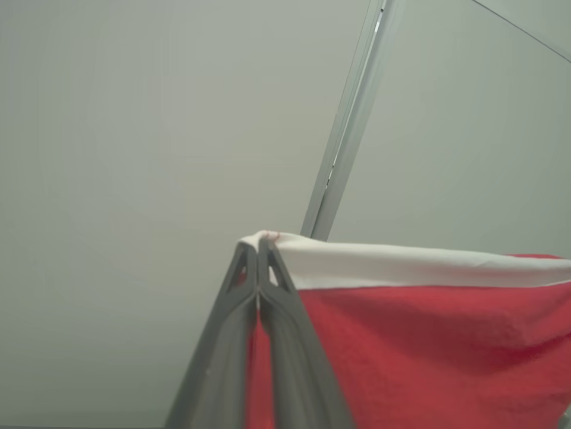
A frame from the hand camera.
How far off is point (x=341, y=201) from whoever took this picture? 682 mm.
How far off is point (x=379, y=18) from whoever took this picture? 586 mm.
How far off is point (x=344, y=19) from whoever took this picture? 571 mm.
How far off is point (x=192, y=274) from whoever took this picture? 587 mm.
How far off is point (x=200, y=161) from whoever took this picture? 537 mm.
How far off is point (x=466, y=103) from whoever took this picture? 729 mm.
